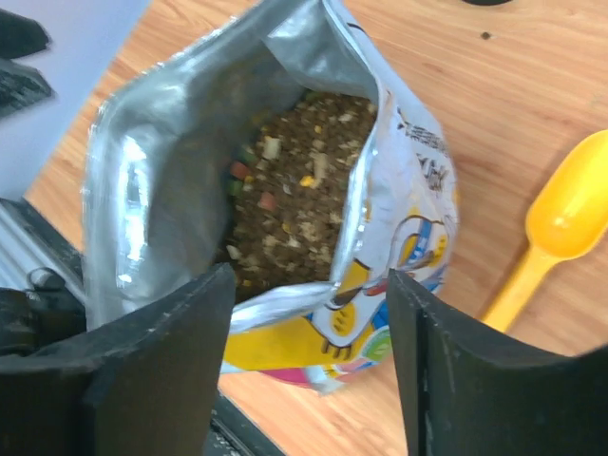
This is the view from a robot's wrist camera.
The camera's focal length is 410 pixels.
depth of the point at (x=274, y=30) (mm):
210
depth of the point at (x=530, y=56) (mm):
417
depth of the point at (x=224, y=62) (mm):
214
